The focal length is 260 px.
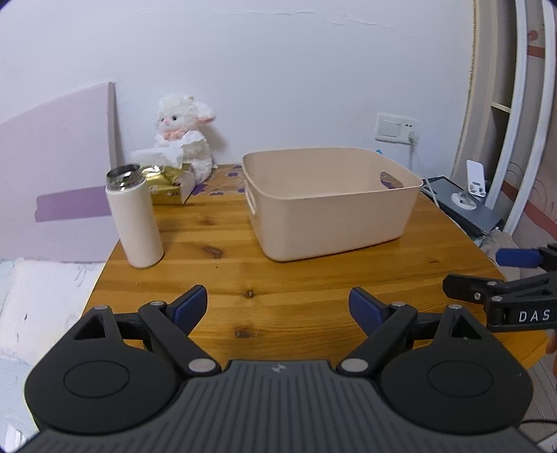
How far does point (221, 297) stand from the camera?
1.113 ft

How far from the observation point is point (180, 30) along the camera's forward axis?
1.676 ft

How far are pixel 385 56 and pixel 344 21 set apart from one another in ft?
0.54

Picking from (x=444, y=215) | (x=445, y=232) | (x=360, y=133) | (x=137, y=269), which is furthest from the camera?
(x=360, y=133)

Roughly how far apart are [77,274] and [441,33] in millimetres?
1463

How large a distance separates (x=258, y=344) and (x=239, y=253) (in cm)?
17.1

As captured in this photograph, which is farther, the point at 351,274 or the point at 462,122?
the point at 462,122

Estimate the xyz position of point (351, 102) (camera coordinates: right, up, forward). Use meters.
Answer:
(0.215, 0.372, 0.691)

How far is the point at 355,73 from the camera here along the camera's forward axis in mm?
640

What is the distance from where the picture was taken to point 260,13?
517mm

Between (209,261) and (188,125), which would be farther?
(188,125)

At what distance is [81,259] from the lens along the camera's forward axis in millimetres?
688

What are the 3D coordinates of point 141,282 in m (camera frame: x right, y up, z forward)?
(-0.208, -0.084, 0.350)

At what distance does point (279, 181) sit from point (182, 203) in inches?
8.52

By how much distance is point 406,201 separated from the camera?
39.3cm

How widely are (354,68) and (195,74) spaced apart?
0.45 metres

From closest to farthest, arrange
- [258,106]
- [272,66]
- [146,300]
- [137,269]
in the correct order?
[146,300]
[137,269]
[272,66]
[258,106]

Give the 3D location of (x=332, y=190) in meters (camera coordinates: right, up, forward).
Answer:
(0.122, 0.082, 0.576)

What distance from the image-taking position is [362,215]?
375mm

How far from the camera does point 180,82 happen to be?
0.60 m

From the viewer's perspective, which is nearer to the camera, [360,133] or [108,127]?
[108,127]

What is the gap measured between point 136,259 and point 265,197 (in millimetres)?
227

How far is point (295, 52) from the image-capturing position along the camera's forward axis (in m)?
0.59
